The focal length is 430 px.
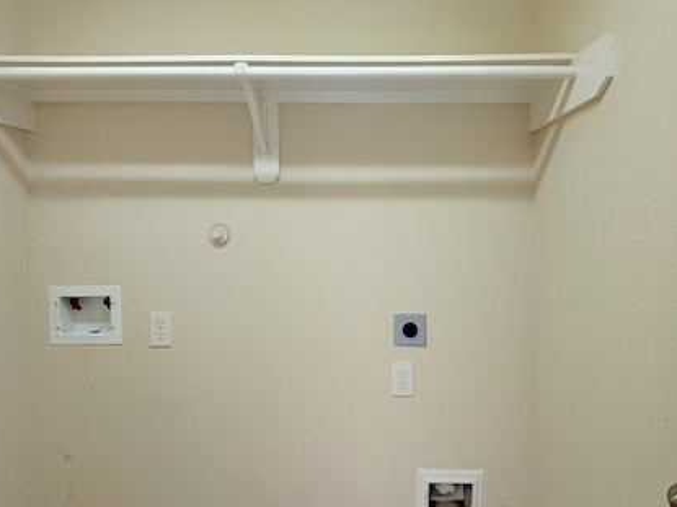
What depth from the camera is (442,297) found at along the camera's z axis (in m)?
1.57

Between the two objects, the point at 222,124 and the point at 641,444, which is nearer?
the point at 641,444

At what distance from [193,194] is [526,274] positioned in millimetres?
1235

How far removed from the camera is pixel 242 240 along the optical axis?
1589mm

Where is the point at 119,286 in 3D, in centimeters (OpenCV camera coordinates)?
(-79, 11, 162)

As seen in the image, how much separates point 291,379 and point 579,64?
1361 mm

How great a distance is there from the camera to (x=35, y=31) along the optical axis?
5.01 ft

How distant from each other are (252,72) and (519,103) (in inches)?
36.1

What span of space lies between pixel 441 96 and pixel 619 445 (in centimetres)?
114

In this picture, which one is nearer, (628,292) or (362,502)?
(628,292)

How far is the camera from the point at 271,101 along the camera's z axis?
4.89 feet

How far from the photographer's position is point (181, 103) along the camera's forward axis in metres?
1.55

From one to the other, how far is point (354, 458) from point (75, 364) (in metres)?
1.07

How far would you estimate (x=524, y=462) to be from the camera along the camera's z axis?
5.21ft

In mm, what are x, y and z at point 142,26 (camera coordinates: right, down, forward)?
(-680, -796, 1510)

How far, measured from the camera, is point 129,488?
168 cm

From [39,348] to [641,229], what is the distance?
192cm

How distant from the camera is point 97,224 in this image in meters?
1.60

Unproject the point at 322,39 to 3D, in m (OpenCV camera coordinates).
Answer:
(-0.05, -0.75, 1.48)

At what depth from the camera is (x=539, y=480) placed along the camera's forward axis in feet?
5.06
